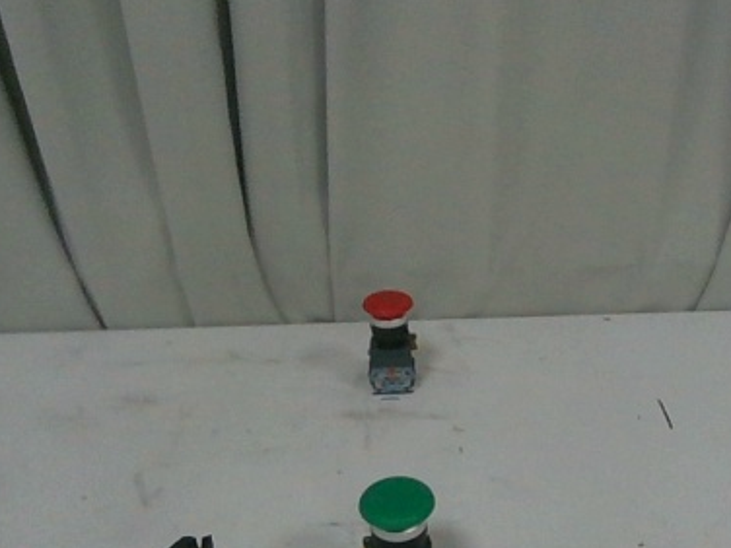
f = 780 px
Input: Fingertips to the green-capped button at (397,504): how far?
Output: 11.4 inches
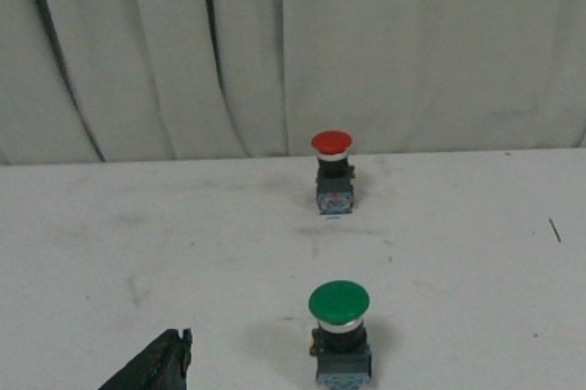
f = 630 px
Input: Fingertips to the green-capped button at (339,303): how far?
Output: 11.4 inches
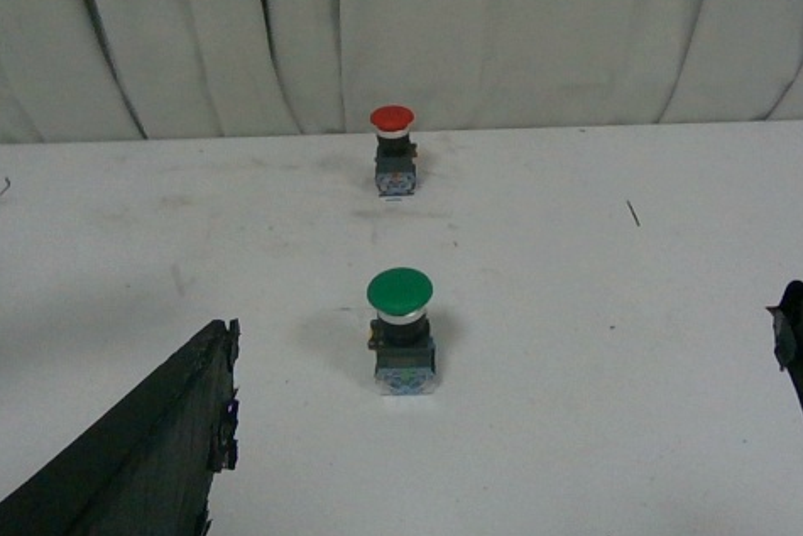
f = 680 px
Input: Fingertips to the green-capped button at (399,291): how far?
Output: 11.4 inches
